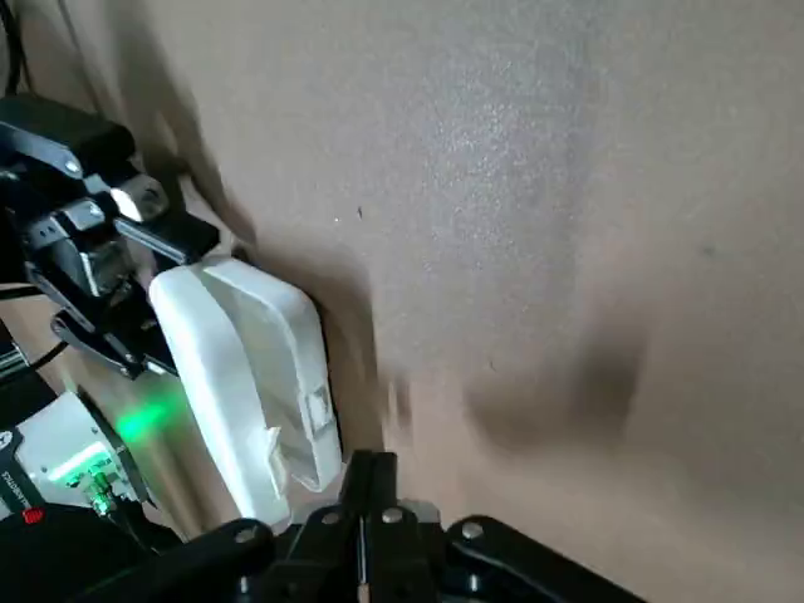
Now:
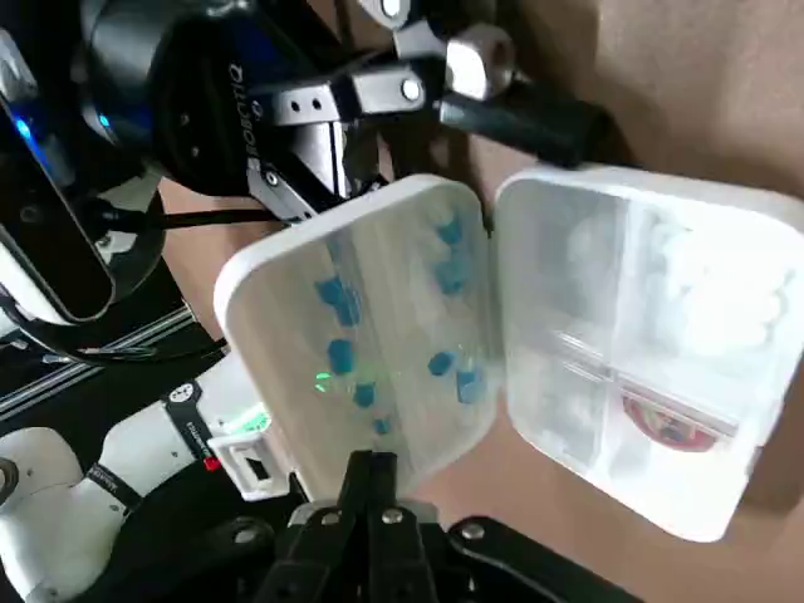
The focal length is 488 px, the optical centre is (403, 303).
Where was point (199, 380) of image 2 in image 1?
[20, 426]
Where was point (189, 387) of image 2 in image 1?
[7, 435]
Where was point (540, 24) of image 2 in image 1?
[184, 173]
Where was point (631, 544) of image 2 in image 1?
hidden
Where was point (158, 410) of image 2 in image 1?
out of view
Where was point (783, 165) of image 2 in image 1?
[284, 266]
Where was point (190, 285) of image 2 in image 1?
[18, 328]
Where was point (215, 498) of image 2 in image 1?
[37, 552]
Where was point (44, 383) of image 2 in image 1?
out of view
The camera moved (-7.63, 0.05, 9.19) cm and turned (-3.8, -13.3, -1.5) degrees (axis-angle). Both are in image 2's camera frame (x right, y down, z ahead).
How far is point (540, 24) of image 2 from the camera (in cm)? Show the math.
Match in image 1: (184, 173)
Lens distortion: small
Corrected for the turn = (184, 173) rotated by (3.8, 13.3, 1.5) degrees = (310, 144)
Disparity in x = 310 − 540 = -230 px
Pixels from centre = 310 − 403 = -93 px
Depth = (focal length × move right − pixels from centre × move ahead) ÷ disparity = (488 × (-7.63) − (-93) × 9.19) ÷ (-230) = (-3723.44 − (-854.67)) ÷ (-230) = -2868.77 ÷ (-230) = 12.5 cm
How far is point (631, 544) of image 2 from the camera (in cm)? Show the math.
Match in image 1: hidden, so can't triangulate
Depth by eye ≈ 20.1 cm
